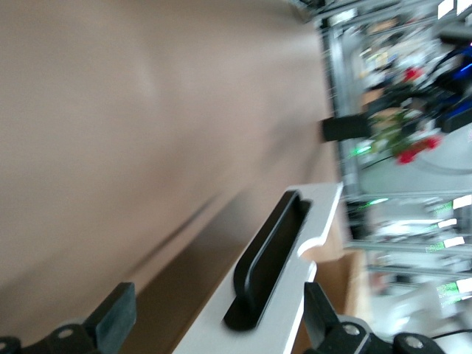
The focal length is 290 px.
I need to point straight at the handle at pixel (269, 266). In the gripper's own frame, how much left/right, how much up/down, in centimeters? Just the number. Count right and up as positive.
4.0, -2.8
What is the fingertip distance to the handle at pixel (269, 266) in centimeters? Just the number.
11.3
